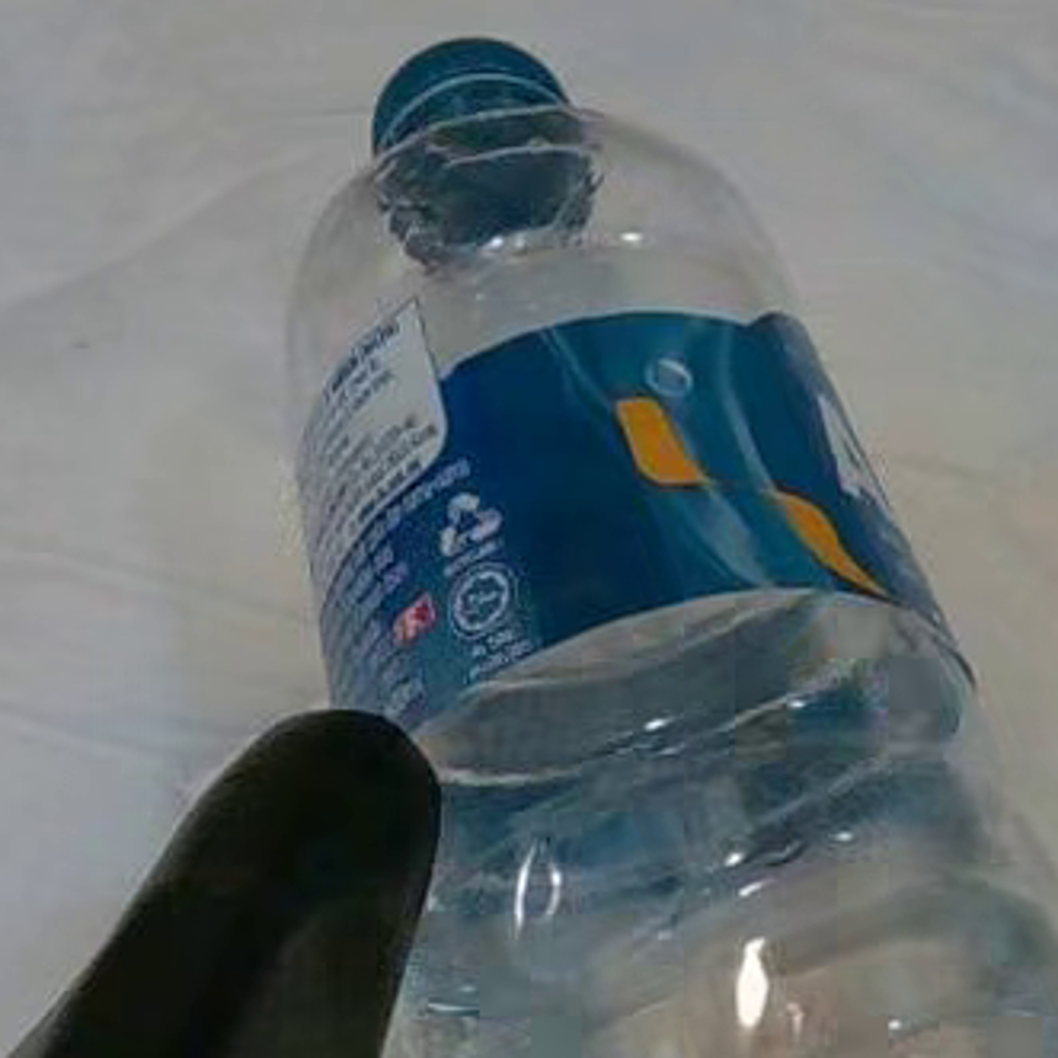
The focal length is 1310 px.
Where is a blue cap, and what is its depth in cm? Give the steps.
Pixel: (461, 78)
Edges: (376, 106), (537, 64)
Apparent span = √((537 - 376)² + (106 - 64)²) = 166 px
True span ≈ 2.1 cm
Distance from the camera = focal length × true span / apparent span = 1310 × 2.1 / 166 = 16.6 cm
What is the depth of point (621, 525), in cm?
11.8
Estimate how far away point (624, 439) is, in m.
0.122
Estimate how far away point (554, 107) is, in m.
0.160
